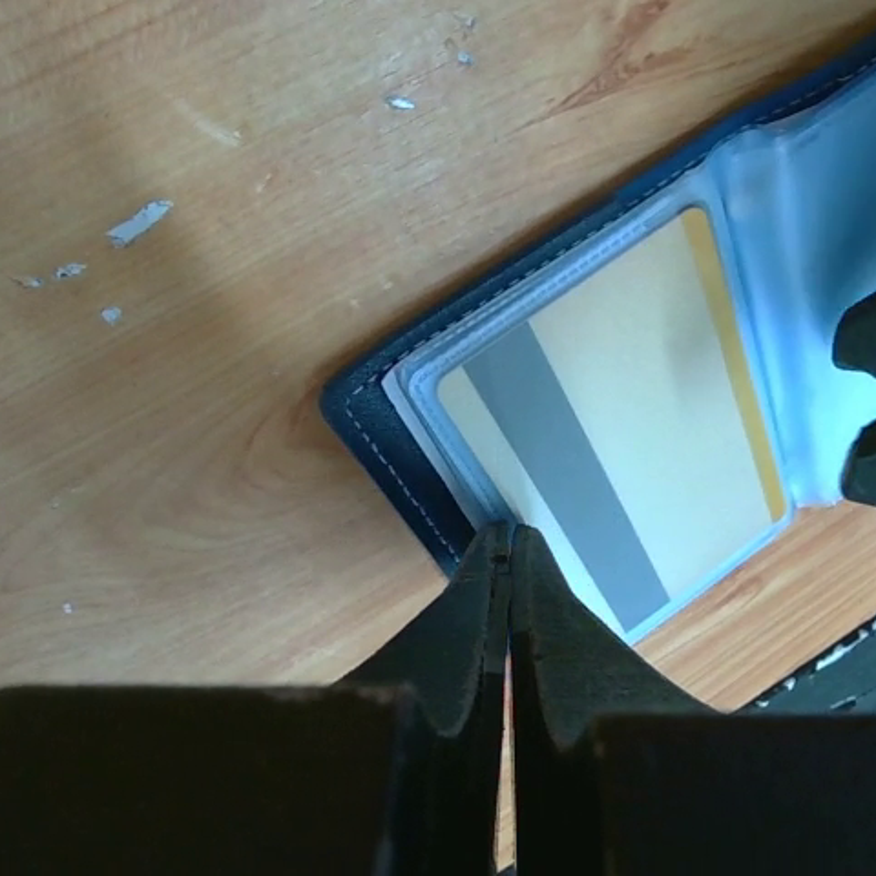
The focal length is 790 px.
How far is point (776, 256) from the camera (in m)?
0.14
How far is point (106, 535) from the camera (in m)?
0.12
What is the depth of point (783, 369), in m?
0.16
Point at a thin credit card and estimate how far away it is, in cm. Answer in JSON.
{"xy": [606, 409], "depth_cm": 14.5}
